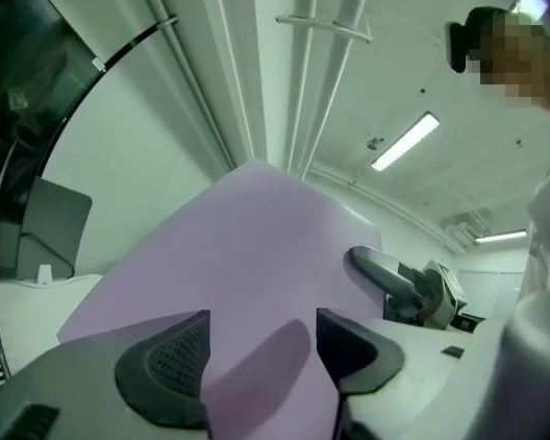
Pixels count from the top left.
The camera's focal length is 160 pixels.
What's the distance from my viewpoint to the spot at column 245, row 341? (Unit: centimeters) It's roughly 8.3 centimeters from the lens.
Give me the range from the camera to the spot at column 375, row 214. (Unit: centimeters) It's roughly 300.0 centimeters from the lens.
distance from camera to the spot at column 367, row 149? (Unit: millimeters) Estimated at 2427 millimeters.
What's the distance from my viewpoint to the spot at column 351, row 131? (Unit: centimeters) Roughly 224.4 centimeters.
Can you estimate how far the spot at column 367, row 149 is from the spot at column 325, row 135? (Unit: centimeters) Just about 76.0 centimeters.
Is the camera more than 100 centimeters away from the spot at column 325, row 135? Yes.
